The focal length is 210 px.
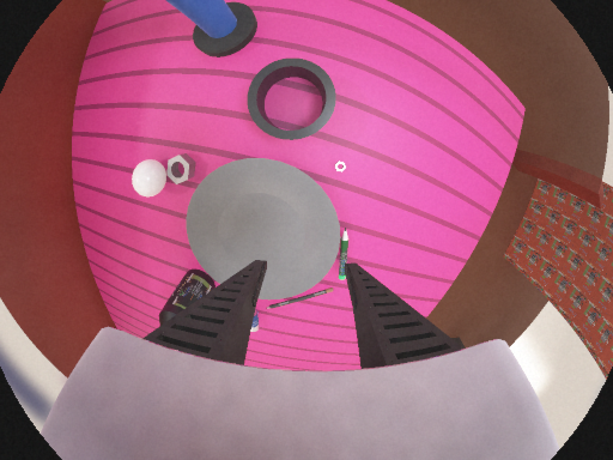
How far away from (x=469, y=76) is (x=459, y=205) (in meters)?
0.230

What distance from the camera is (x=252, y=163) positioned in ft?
0.831

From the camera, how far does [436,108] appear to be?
230 millimetres

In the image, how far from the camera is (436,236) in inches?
12.76

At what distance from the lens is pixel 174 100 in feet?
0.725

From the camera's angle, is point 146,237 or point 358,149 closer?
point 358,149

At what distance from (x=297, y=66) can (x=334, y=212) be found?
192mm

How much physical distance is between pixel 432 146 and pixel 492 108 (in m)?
0.168

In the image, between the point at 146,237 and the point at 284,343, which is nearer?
the point at 146,237

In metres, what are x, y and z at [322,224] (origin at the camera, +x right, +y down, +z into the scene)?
(0.023, -0.008, 0.298)

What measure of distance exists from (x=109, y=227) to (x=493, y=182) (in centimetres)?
78.6

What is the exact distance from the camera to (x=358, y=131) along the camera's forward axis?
0.828 feet

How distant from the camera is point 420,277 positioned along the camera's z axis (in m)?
0.364

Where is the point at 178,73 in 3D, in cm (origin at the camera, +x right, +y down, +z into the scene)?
(-18.6, -22.8, 20.3)

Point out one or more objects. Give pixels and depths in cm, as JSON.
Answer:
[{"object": "nut", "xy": [175, 168], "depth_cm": 25.9}, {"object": "ball", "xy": [149, 177], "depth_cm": 22.3}, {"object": "pen", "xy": [301, 298], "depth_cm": 36.9}, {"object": "plate", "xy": [263, 225], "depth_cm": 30.7}, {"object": "bottle", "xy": [187, 294], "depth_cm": 29.1}, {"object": "marker", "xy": [343, 254], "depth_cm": 32.2}]

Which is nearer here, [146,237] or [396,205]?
[396,205]

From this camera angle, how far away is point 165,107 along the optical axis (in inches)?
8.82

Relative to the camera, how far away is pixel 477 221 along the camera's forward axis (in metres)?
0.311
